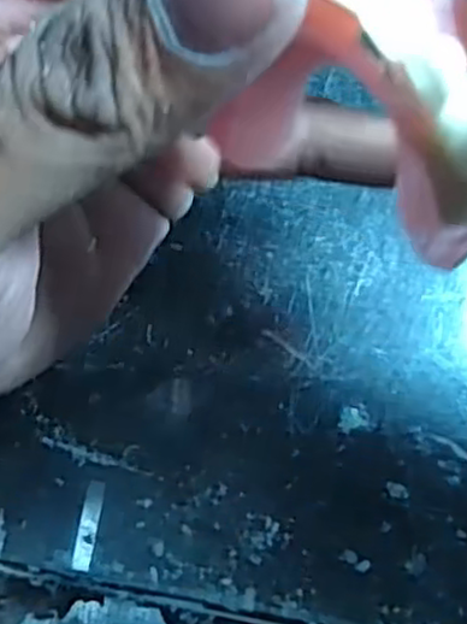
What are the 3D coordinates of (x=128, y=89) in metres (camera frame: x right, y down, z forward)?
(-0.012, -0.026, 0.093)

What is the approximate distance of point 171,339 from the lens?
0.231 metres

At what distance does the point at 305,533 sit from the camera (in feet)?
0.727

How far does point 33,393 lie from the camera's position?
0.755ft

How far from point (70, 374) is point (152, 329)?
0.025m

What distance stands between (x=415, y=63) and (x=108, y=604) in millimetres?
175

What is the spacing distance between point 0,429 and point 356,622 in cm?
10.6

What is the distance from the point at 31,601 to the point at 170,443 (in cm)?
5.2

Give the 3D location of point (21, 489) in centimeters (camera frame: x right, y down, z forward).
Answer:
(-5.6, 4.6, 22.7)

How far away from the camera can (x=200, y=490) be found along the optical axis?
0.224m

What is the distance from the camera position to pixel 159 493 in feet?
0.738

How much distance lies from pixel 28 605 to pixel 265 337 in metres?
0.091

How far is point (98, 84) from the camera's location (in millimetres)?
92

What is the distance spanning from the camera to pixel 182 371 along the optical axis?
0.229 m

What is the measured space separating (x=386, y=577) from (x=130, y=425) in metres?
0.077

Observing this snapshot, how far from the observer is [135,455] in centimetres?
22.6

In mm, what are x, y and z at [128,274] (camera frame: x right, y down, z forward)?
(-22, -9, 175)

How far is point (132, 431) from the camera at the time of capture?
0.744 ft
